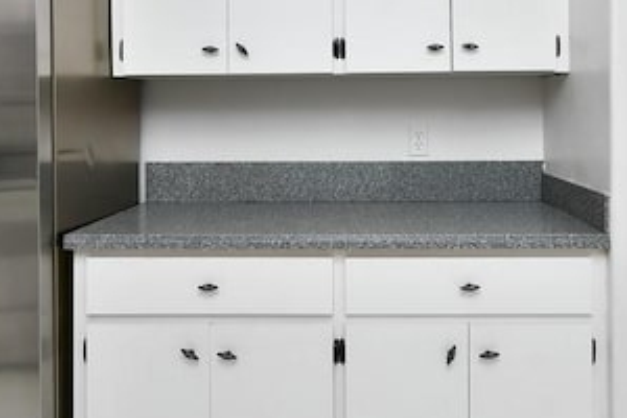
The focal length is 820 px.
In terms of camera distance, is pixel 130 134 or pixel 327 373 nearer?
pixel 327 373

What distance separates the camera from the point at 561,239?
2.13 metres

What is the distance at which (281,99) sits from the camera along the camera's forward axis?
288 centimetres

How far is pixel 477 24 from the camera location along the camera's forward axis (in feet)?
8.20

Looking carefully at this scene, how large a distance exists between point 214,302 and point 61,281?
410mm

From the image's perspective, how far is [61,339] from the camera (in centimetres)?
229

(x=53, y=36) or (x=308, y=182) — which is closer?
(x=53, y=36)

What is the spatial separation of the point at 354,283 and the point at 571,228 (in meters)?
0.61

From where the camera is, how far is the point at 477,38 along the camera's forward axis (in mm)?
2509

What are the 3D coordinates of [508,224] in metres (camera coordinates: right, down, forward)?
(0.56, 0.04, 2.33)

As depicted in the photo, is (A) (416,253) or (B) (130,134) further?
(B) (130,134)

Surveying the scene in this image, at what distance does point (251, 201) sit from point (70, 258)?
0.77m

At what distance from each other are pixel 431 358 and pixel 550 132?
3.19 feet

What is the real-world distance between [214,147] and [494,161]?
3.23 ft

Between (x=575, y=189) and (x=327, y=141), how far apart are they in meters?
0.89

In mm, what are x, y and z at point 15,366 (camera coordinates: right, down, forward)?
(-739, 387, 2138)

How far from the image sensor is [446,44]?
2.52 m

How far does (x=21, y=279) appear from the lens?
6.92 ft

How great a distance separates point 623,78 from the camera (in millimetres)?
2051

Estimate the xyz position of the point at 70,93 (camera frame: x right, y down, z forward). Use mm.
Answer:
(-661, -318, 2250)

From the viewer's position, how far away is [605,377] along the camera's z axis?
219cm
